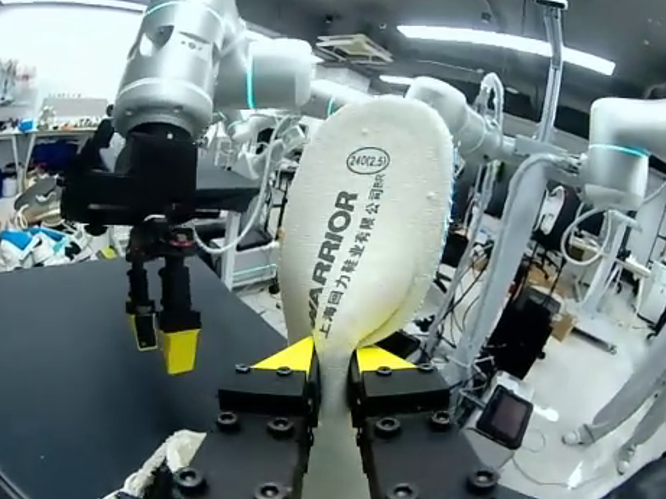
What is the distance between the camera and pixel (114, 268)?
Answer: Pixel (114, 268) sits about 20.7 in away.
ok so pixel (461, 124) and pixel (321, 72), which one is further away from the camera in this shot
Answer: Probably pixel (321, 72).
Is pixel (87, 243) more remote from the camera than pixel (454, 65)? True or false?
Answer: false
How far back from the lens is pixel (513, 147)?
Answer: Close to 32.3 in.
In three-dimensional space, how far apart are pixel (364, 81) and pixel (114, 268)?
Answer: That's roughly 266.5 in.
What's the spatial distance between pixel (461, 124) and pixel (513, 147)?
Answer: Around 14.8 in.
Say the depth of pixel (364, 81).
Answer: The depth is 237.1 in.
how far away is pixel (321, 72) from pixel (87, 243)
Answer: roughly 246.1 in
